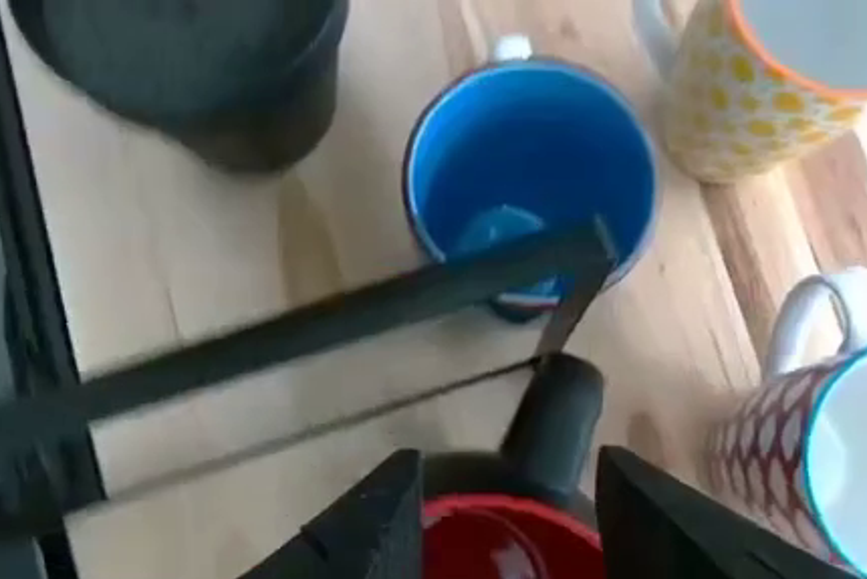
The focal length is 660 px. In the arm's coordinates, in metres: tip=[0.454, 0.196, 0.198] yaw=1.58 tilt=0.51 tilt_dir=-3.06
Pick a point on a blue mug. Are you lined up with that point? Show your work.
Blue mug: at (529, 152)
Spot straight below the gripper: (495, 469)
Error right in the image ≈ 0.013 m
Error up in the image ≈ 0.126 m
Image right, in the arm's axes = (cos(yaw), sin(yaw)) = (cos(1.58), sin(1.58)) = (-0.009, 1.000)
Image up, in the arm's axes = (-sin(yaw), cos(yaw)) = (-1.000, -0.009)
Move = error right · image right + error up · image up = 0.013 · (-0.009, 1.000) + 0.126 · (-1.000, -0.009) = (-0.126, 0.012) m
Target = tip + move = (0.454, 0.196) + (-0.126, 0.012) = (0.328, 0.208) m
Distance to move = √((-0.126)² + 0.012²) = 0.127 m
Lined up (within 0.02 m)? 0.127 ≥ 0.02, so no
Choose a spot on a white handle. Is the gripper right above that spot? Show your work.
White handle: at (859, 291)
Spot straight below the gripper: (495, 469)
Error right in the image ≈ 0.125 m
Error up in the image ≈ 0.062 m
Image right, in the arm's axes = (cos(yaw), sin(yaw)) = (cos(1.58), sin(1.58)) = (-0.009, 1.000)
Image up, in the arm's axes = (-sin(yaw), cos(yaw)) = (-1.000, -0.009)
Move = error right · image right + error up · image up = 0.125 · (-0.009, 1.000) + 0.062 · (-1.000, -0.009) = (-0.063, 0.124) m
Target = tip + move = (0.454, 0.196) + (-0.063, 0.124) = (0.391, 0.320) m
Distance to move = √((-0.063)² + 0.124²) = 0.139 m
Lined up (within 0.02 m)? 0.139 ≥ 0.02, so no
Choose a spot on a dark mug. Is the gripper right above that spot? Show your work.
Dark mug: at (214, 71)
Spot straight below the gripper: (495, 469)
Error right in the image ≈ -0.101 m
Error up in the image ≈ 0.141 m
Image right, in the arm's axes = (cos(yaw), sin(yaw)) = (cos(1.58), sin(1.58)) = (-0.009, 1.000)
Image up, in the arm's axes = (-sin(yaw), cos(yaw)) = (-1.000, -0.009)
Move = error right · image right + error up · image up = -0.101 · (-0.009, 1.000) + 0.141 · (-1.000, -0.009) = (-0.140, -0.102) m
Target = tip + move = (0.454, 0.196) + (-0.140, -0.102) = (0.314, 0.094) m
Distance to move = √((-0.140)² + (-0.102)²) = 0.173 m
Lined up (within 0.02 m)? 0.173 ≥ 0.02, so no
